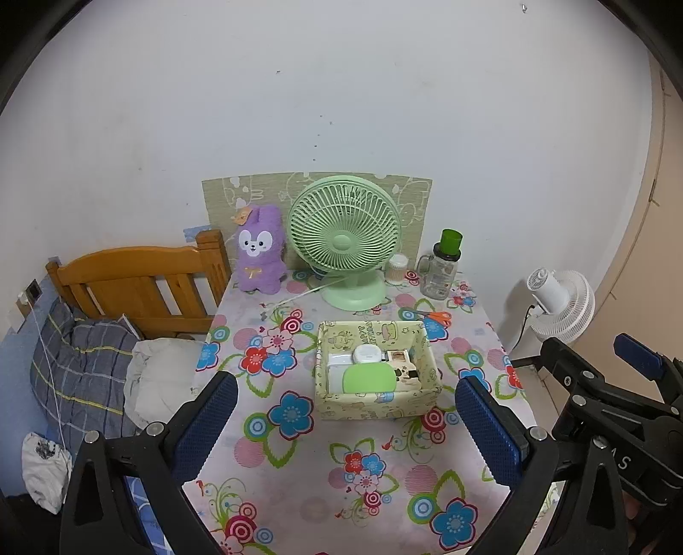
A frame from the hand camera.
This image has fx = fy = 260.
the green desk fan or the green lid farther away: The green lid.
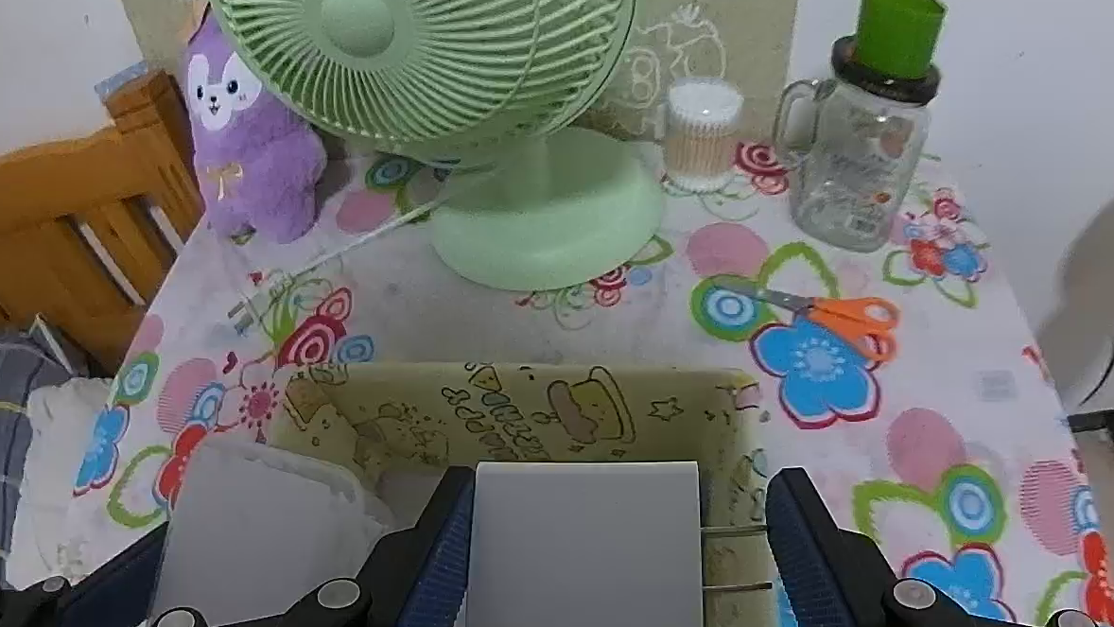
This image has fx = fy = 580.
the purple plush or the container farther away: The purple plush.
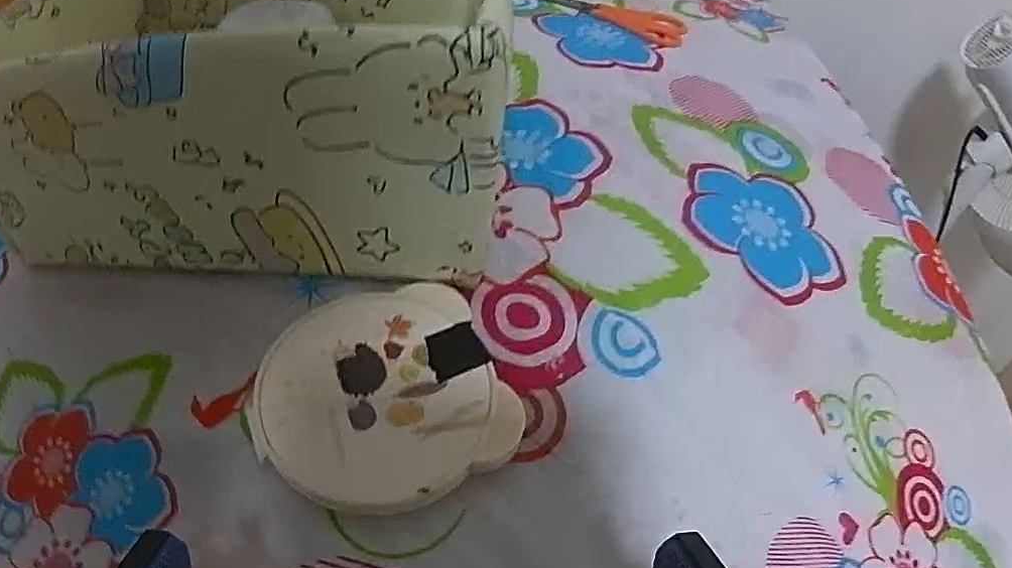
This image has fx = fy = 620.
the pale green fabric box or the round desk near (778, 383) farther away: The round desk.
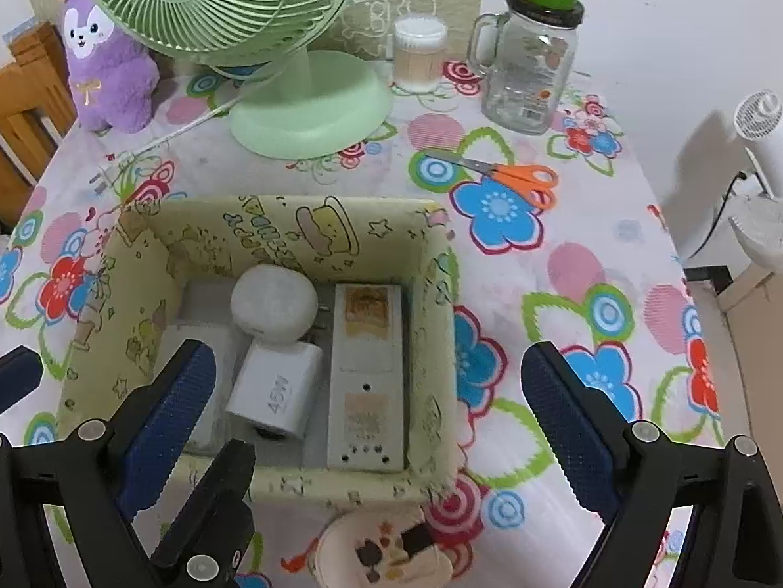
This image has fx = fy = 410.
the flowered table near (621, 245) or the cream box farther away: The flowered table.
